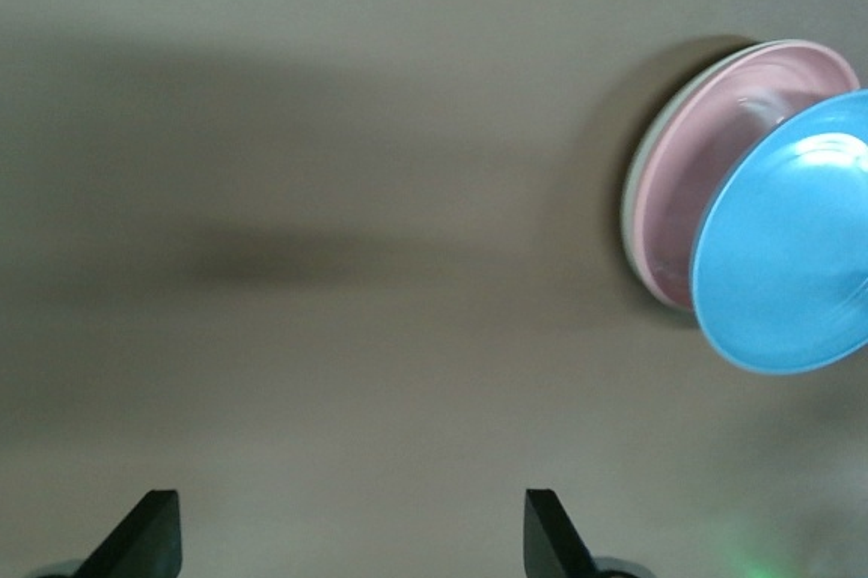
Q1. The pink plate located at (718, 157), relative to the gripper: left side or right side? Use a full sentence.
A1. Relative to my fingers, the pink plate located at (718, 157) is on my right.

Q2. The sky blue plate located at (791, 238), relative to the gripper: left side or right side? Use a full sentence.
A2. Relative to my fingers, the sky blue plate located at (791, 238) is on my right.

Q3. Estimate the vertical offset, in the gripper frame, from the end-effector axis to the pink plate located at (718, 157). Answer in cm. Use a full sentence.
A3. For the arm to point straight at the pink plate located at (718, 157), its up/down shift in the tool frame is 12.7 cm up.

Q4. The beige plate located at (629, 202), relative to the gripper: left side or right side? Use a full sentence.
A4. Relative to my fingers, the beige plate located at (629, 202) is on my right.

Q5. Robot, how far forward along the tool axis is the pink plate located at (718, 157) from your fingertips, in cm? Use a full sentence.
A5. The approach-axis offset between the TCP and the pink plate located at (718, 157) is 24.7 cm.

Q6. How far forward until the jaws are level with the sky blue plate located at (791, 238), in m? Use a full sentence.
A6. Moving straight along its axis, the tool tip reaches the level of the sky blue plate located at (791, 238) after 0.264 m.

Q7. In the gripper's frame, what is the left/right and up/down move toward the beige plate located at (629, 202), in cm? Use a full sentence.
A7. To center the beige plate located at (629, 202) on the tool axis, the gripper moves 17.6 cm right and 9.6 cm up.

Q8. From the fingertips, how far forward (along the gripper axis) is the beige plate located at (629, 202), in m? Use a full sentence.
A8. Only counting the approach direction, the beige plate located at (629, 202) is forward of the fingertip plane by 0.250 m.

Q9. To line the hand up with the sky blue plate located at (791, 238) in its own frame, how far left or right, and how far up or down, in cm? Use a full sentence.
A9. Aligning the claw with the sky blue plate located at (791, 238) in the gripper frame takes 30.1 cm right and 7.1 cm up.

